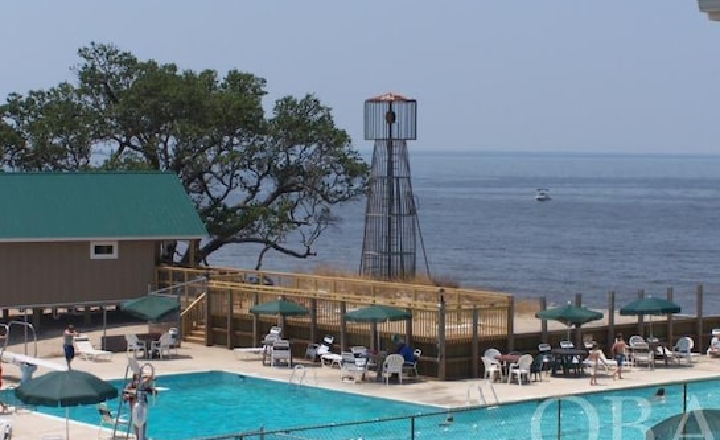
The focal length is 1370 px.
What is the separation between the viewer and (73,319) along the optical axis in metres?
43.5

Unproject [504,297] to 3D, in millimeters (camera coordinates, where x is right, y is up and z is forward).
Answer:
(3634, -1967, 34523)

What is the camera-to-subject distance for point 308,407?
1213 inches

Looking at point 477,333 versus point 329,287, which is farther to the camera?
point 329,287

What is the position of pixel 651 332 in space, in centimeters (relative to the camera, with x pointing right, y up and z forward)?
(814, -313, 3808)

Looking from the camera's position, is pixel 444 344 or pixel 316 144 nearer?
pixel 444 344

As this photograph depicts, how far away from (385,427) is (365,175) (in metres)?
31.0

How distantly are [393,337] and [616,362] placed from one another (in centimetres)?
561

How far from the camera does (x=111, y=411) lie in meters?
29.4

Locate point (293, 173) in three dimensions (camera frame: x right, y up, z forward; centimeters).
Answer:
(-274, 192, 5688)

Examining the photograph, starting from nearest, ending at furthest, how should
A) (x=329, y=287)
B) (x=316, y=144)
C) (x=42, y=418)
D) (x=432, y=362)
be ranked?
1. (x=42, y=418)
2. (x=432, y=362)
3. (x=329, y=287)
4. (x=316, y=144)

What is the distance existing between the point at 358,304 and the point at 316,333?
1877 millimetres

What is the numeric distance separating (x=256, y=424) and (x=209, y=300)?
10.1 meters

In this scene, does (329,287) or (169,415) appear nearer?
(169,415)

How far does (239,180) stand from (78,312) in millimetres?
13590

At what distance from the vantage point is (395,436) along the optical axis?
1046 inches

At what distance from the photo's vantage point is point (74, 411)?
30.2 meters

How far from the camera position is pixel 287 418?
1177 inches

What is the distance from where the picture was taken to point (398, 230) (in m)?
52.0

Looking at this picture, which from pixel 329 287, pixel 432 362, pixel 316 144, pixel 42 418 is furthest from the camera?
pixel 316 144

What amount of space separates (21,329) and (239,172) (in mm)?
17030

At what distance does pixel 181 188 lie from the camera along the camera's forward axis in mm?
45218

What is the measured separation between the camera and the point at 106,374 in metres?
33.9
